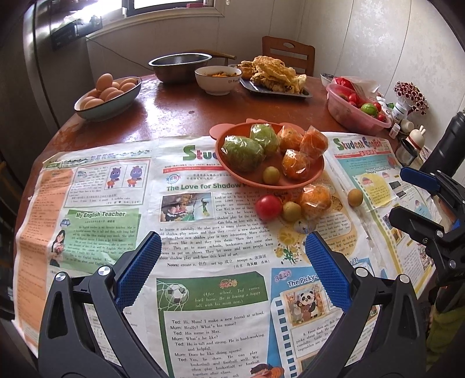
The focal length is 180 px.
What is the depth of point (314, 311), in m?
0.132
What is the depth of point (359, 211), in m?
0.211
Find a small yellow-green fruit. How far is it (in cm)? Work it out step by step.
Location: (271, 174)
Edge pixels: (271, 166), (272, 185)
Size in pixels = √((272 - 271)² + (185 - 166)²) = 19 px
Physical size ≈ 2.4 cm
Depth = focal length · physical size / size in pixels = 180 · 2.4 / 19 = 22.7 cm
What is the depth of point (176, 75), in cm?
39.1
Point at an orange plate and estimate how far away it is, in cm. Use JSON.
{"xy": [315, 172], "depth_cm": 22.3}
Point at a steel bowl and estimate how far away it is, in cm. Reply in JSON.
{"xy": [180, 65], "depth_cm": 36.0}
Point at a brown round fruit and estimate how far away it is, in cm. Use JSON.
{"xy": [355, 197], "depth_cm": 20.4}
